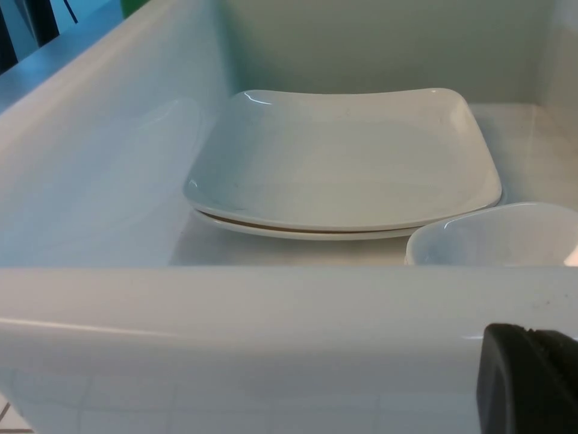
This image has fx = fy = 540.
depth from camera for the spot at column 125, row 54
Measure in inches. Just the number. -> 13.9
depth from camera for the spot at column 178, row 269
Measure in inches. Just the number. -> 5.7
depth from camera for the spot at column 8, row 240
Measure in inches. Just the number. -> 9.1
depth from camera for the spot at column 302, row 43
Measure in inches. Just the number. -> 22.3
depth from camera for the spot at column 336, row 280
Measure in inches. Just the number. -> 5.2
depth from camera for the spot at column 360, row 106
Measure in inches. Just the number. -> 21.5
